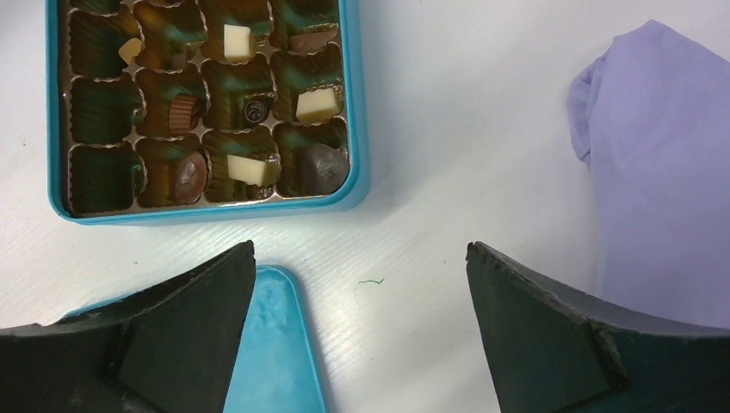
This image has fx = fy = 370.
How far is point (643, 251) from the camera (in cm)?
16.2
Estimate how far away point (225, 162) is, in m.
0.232
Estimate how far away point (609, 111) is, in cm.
16.8
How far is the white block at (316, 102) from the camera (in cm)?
22.7
